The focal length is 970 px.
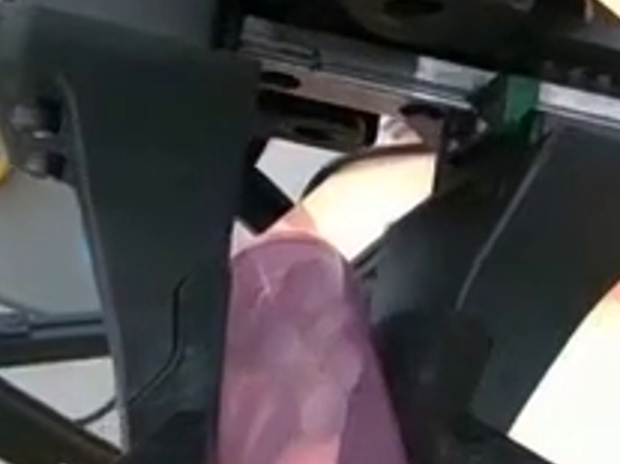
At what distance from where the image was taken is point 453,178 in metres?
0.141

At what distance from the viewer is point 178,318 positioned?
4.26 inches

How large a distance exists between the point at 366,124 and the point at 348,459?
67 mm

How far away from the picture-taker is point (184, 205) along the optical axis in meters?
0.108

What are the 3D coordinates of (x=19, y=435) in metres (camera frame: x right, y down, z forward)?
(-0.174, 0.122, 0.563)

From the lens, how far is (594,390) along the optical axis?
0.544 m

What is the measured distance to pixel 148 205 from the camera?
10.8cm

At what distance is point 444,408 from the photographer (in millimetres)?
118

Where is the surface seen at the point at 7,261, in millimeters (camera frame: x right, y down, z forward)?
(-274, 28, 857)

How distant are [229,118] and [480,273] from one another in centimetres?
3.6

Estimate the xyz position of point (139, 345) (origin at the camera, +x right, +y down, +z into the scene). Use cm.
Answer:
(-1.9, 1.3, 10.7)

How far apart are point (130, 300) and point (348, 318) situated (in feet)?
0.094

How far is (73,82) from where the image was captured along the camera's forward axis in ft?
0.342

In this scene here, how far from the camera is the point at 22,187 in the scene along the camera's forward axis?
3.021 ft

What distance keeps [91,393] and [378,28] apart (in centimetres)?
64.7

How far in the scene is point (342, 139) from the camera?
6.11 inches
